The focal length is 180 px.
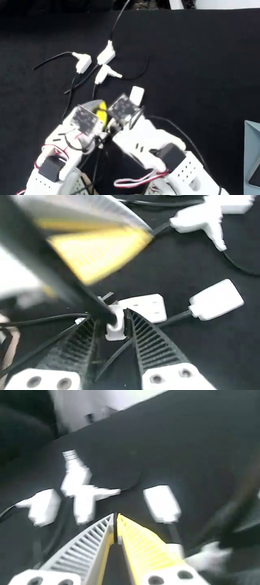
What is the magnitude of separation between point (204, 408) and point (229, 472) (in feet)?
0.72

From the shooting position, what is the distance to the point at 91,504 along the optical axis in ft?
0.85

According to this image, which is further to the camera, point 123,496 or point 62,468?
point 62,468

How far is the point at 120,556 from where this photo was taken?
22.7 cm

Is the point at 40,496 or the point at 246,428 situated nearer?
the point at 40,496

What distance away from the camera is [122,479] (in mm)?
320

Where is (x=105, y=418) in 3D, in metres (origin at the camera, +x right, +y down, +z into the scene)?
(-0.054, -0.176, 0.485)

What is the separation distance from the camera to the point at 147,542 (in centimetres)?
9.6

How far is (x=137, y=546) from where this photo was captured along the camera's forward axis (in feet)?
0.31

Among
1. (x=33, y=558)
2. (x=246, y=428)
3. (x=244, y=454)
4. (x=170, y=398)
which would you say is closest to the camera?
(x=33, y=558)

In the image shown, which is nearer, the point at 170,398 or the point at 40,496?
the point at 40,496

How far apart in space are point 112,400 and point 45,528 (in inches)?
38.85

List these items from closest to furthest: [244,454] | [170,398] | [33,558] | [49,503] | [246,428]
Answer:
[33,558]
[49,503]
[244,454]
[246,428]
[170,398]

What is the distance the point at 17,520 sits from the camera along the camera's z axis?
29.1 centimetres

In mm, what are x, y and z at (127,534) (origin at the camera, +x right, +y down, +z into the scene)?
(1, 28, 108)

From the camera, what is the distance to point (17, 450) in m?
0.42

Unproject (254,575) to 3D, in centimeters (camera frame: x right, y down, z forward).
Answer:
(13.4, 9.3, 19.0)

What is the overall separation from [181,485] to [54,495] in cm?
20.0

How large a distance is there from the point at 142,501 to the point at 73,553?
197mm

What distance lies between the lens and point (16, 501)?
12.64 inches

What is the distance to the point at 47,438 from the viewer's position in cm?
47.5

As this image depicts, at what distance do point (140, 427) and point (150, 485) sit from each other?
0.615 ft

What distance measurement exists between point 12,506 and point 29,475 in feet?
0.26
